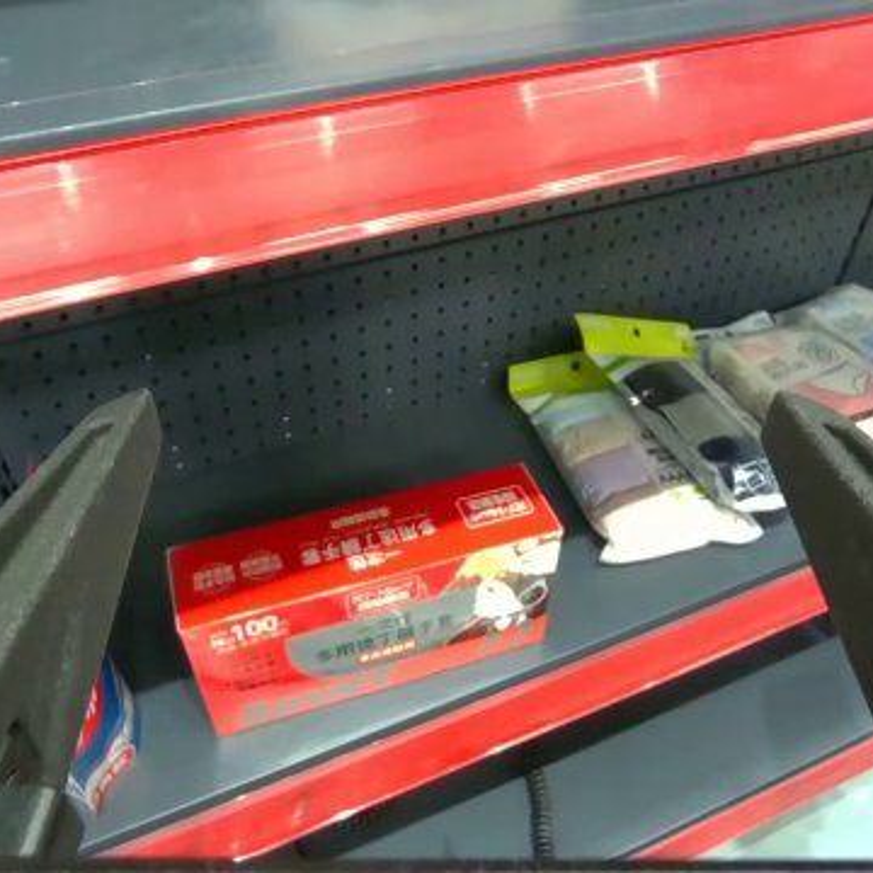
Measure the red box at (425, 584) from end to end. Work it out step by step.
True span ≈ 23.6 cm
Opposite edges: (184, 644), (556, 552)
Span in pixels = √((556 - 184)² + (644 - 552)²) = 383 px
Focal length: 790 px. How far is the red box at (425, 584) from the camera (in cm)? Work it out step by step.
Depth = focal length · true span / span in pixels = 790 · 23.6 / 383 = 48.7 cm
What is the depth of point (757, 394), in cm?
72.7
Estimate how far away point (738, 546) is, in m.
0.637
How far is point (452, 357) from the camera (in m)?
0.750
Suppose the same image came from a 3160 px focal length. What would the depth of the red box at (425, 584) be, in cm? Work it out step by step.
Depth = focal length · true span / span in pixels = 3160 · 23.6 / 383 = 194.7 cm
